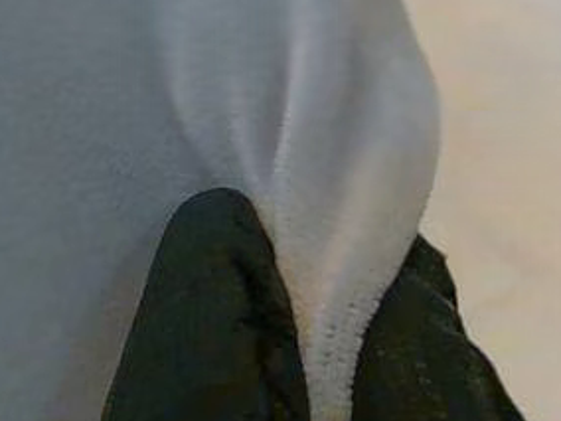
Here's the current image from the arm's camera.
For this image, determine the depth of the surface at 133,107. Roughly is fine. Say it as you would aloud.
One hundred ten millimetres.
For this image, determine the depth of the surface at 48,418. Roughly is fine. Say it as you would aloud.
Eighty-six millimetres.
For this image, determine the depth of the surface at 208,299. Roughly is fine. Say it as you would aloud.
Seventy-two millimetres.
